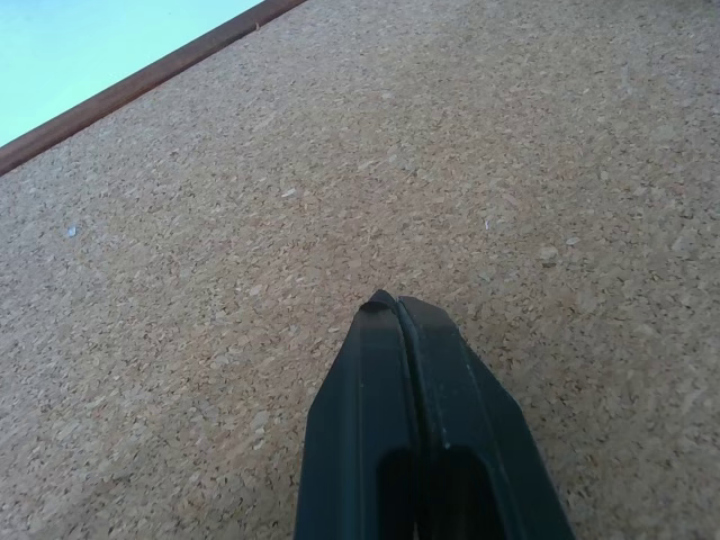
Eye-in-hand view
Camera distance of the spot at (447, 159)? In millimeters, please. 131mm.
what depth is the spot at (52, 272) at
In millimeters, please. 139mm.
Say the depth of the spot at (83, 334). In millimeters, please. 122mm.
Is the spot at (669, 276) or is the spot at (621, 88) the farther one from the camera? The spot at (621, 88).
how far apart the spot at (257, 37) and the spot at (370, 119)
In millimeters, please. 92mm.
What is the distance between the spot at (83, 334) and the spot at (447, 159), measured point to point? In millimeters, please. 115mm.
Tell me how far into the scene the spot at (370, 119) sits, measured from the camera. In millimeters, please. 149mm.
Distance from the spot at (52, 272) to the spot at (621, 88)? In millimeters, please. 186mm.
